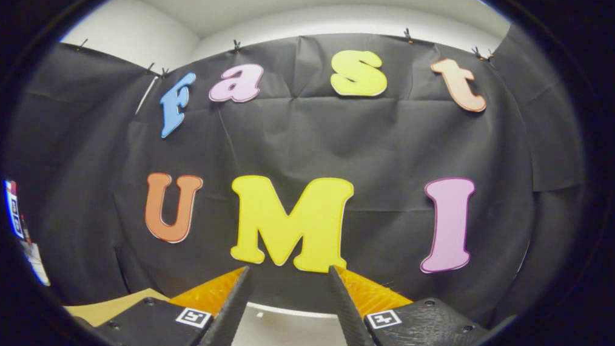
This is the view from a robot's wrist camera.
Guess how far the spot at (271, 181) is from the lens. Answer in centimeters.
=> About 53.8 centimeters.
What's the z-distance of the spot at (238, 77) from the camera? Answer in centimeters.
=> About 66.8 centimeters.
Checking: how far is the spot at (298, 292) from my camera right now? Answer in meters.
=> About 0.460 meters.
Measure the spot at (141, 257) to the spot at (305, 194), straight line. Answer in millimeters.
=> About 839 millimeters.
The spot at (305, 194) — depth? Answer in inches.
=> About 20.2 inches.
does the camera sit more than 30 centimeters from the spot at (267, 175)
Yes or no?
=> Yes.
